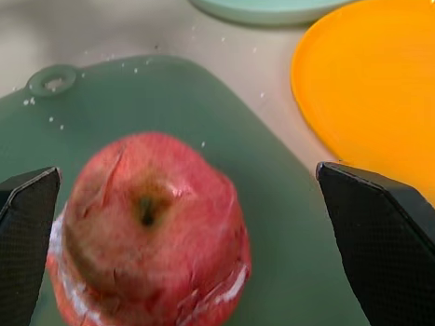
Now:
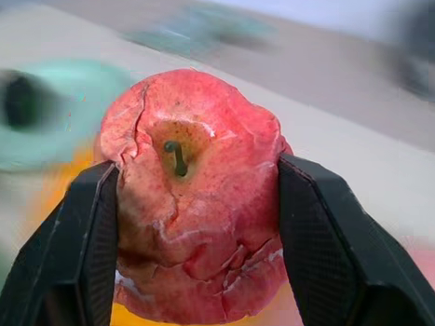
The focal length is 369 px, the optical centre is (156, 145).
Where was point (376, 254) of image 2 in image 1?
on the gripper
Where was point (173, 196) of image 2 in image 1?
moved
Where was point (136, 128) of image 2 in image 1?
moved
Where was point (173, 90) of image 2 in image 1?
moved
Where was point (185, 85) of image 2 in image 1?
moved
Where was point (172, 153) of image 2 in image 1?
moved
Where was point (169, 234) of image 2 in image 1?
moved
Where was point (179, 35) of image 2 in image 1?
out of view
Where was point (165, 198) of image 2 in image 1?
moved
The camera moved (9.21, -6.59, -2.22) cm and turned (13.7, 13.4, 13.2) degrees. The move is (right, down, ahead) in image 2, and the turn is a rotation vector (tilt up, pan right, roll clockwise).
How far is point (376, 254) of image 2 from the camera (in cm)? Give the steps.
Match in image 1: it moves with the camera, so can't triangulate
Estimated depth ≈ 6.1 cm
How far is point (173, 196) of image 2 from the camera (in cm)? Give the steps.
Match in image 1: it moved, so can't triangulate
Estimated depth ≈ 9.0 cm
